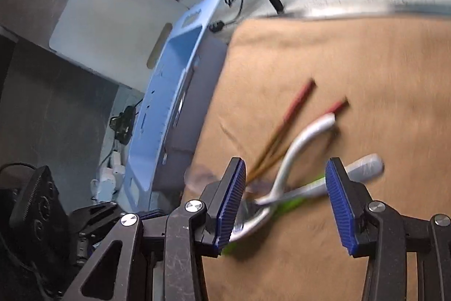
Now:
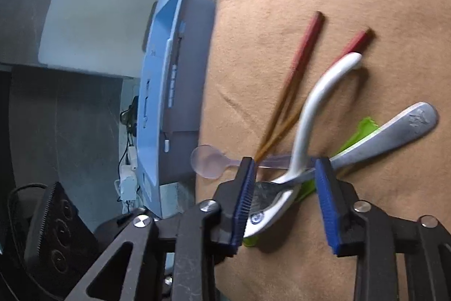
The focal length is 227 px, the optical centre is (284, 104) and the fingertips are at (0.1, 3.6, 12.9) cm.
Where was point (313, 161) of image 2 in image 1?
[289, 189]
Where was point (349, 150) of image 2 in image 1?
[316, 185]
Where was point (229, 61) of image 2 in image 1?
[233, 101]
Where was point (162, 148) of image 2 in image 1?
[160, 160]
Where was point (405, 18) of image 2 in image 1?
[373, 95]
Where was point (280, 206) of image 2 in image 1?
[258, 221]
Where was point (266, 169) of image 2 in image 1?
[250, 193]
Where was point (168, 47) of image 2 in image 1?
[183, 77]
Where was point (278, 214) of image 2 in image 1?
[256, 227]
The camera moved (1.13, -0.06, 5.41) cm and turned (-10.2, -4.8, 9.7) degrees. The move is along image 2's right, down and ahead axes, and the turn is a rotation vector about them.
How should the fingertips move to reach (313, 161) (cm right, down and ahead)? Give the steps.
Same point in image 1: (289, 189)
Lens distortion: too large to triangulate
Depth ≈ 15.1 cm
Right of the camera = (x - centre x) · depth / focal length = (313 - 284) · 15.1 / 227 = 1.9 cm
Down from the camera = (y - centre y) · depth / focal length = (161 - 104) · 15.1 / 227 = 3.8 cm
From the fingertips = (right, down, depth) - fingertips = (1.9, 3.8, 15.1) - (0.1, 3.6, 12.9) = (1.8, 0.2, 2.2) cm
Between the fingers? no
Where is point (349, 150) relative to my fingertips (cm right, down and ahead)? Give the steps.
Same point in image 1: (316, 185)
Lens distortion: too large to triangulate
Depth ≈ 13.3 cm
Right of the camera = (x - centre x) · depth / focal length = (349 - 284) · 13.3 / 227 = 3.8 cm
Down from the camera = (y - centre y) · depth / focal length = (150 - 104) · 13.3 / 227 = 2.7 cm
From the fingertips = (right, down, depth) - fingertips = (3.8, 2.7, 13.3) - (0.1, 3.6, 12.9) = (3.7, -0.9, 0.4) cm
Between the fingers? maybe
